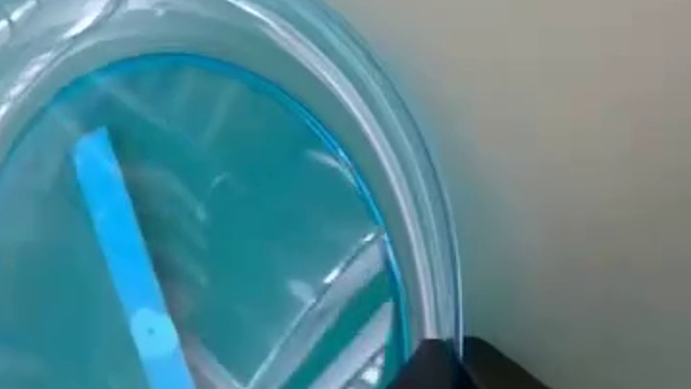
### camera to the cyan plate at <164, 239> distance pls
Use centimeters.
13.4cm

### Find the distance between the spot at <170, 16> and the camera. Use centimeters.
13.0cm

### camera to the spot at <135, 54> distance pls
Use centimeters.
13.6cm

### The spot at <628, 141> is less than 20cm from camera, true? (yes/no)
yes

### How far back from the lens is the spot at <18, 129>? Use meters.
0.152m

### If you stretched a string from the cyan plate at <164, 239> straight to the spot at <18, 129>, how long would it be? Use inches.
1.9in

